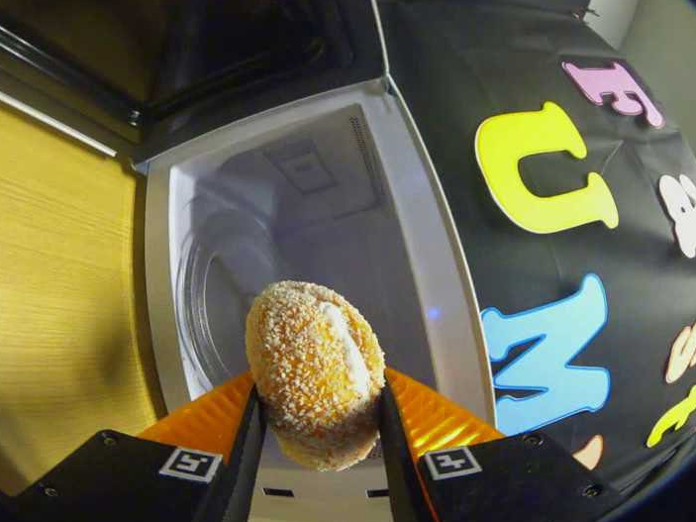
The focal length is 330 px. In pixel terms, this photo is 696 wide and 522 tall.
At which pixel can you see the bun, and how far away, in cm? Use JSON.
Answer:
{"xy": [313, 368], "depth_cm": 11.3}

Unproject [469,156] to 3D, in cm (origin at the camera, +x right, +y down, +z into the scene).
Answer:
(24.2, -22.3, 55.2)

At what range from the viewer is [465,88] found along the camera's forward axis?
0.55 m

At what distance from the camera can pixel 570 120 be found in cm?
52.1

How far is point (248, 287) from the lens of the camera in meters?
0.31

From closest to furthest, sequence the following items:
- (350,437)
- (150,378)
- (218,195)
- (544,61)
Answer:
(350,437), (150,378), (218,195), (544,61)

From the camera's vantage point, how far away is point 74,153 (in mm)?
163

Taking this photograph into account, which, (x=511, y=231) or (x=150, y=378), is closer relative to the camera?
(x=150, y=378)

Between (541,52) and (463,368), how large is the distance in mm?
902

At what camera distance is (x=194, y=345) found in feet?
0.71

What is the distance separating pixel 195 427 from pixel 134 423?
0.17 m

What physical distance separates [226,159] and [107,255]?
0.14 metres

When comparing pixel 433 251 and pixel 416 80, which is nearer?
pixel 433 251

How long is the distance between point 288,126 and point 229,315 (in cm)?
19.1

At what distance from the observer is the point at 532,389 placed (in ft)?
1.60

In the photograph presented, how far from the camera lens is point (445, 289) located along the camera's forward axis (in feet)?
0.54

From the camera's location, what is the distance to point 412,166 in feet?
0.59

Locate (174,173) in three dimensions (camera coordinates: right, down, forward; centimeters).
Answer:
(-14.5, -8.2, 22.8)
